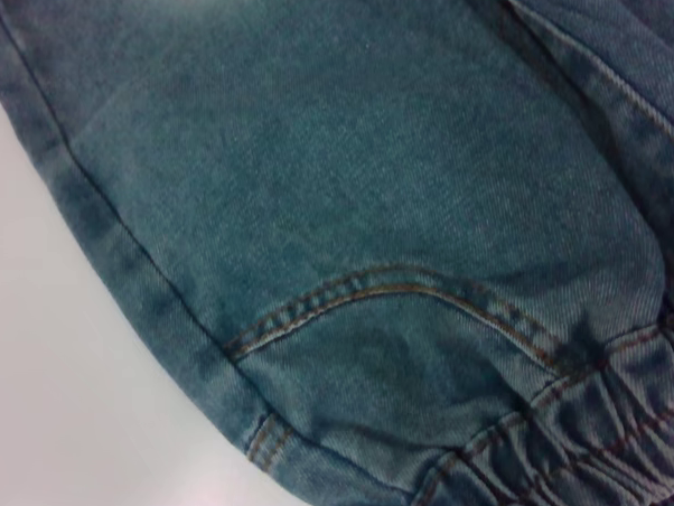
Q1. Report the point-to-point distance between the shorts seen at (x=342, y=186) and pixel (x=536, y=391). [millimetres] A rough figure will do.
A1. 100 millimetres

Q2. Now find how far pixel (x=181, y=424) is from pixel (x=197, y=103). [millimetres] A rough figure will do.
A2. 127 millimetres

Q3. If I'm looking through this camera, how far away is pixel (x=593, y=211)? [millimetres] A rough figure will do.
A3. 234 millimetres

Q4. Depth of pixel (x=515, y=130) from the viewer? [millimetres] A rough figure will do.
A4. 250 millimetres

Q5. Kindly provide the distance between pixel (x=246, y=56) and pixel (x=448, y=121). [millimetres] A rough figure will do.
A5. 89 millimetres

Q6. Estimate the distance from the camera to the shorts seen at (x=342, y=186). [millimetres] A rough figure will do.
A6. 254 millimetres

